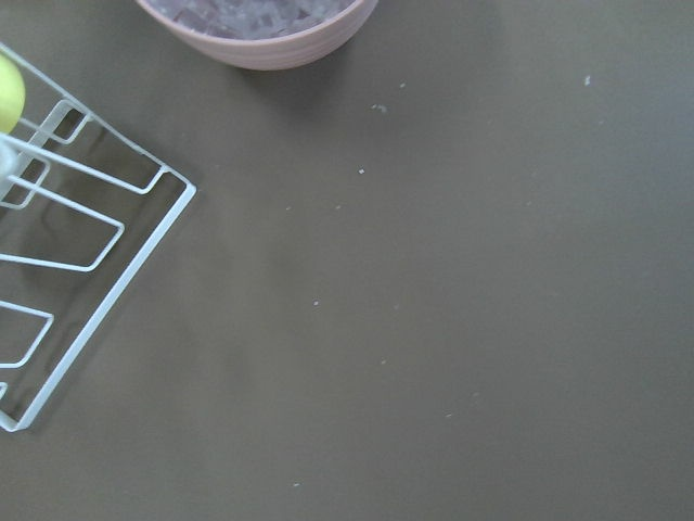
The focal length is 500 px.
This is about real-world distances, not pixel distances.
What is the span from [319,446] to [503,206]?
0.742 feet

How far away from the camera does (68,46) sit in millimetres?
420

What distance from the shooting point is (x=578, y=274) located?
37.7 centimetres

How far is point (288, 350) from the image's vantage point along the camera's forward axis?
377mm

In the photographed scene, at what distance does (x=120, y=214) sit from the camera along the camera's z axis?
39.6 cm

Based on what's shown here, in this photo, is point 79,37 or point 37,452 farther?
point 79,37

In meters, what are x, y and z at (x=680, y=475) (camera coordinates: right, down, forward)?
(0.235, 0.150, 0.353)

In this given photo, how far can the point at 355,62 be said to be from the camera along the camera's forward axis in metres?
0.410

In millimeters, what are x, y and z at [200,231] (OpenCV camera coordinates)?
(-115, -25, 393)

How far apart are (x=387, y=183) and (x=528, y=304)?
0.140 m

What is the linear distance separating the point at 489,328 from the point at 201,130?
0.273 metres

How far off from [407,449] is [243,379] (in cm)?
13.0

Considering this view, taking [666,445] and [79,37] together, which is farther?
[79,37]

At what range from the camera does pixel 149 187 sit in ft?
1.295

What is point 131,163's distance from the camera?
40.2cm

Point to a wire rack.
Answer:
(64, 250)

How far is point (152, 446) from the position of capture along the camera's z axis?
0.369m
